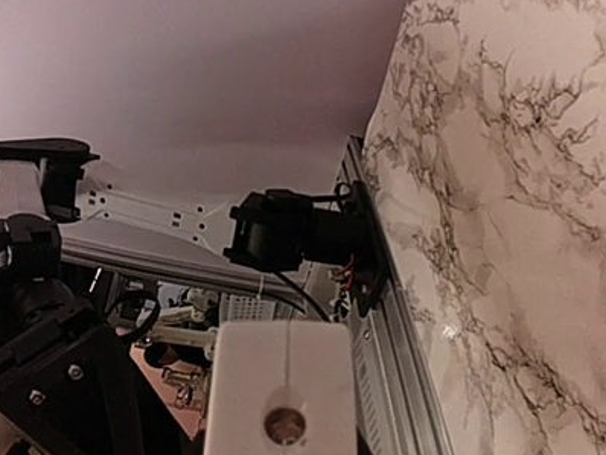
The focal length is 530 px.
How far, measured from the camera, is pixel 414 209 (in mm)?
478

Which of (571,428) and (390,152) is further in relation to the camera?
(390,152)

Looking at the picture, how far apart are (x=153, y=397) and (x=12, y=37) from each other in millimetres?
636

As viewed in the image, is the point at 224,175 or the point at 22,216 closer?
the point at 22,216

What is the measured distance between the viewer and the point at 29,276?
31.8 centimetres

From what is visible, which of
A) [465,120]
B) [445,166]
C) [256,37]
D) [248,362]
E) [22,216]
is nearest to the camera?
[248,362]

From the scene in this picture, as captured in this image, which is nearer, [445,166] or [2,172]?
[445,166]

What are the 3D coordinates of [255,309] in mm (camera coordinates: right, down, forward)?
(-100, 173, 1094)

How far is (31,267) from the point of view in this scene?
318 mm

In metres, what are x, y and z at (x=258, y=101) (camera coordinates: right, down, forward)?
(-0.063, -0.179, 0.727)

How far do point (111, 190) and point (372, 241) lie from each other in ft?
0.953

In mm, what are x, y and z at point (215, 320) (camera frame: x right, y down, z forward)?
(-241, 260, 1433)

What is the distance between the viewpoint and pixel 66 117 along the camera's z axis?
0.726 metres

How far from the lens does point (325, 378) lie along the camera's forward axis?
6.9 cm

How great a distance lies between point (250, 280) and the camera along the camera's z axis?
896mm

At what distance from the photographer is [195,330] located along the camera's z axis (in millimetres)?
1464

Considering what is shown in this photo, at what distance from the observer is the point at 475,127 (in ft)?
1.244

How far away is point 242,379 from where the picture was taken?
68 mm

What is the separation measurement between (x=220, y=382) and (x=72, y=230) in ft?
2.825

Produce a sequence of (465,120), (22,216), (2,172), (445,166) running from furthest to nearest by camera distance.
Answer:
(2,172), (445,166), (465,120), (22,216)

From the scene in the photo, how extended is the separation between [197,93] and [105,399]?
1.929ft

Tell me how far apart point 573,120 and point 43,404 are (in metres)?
0.296

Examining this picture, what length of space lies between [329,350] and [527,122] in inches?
11.23
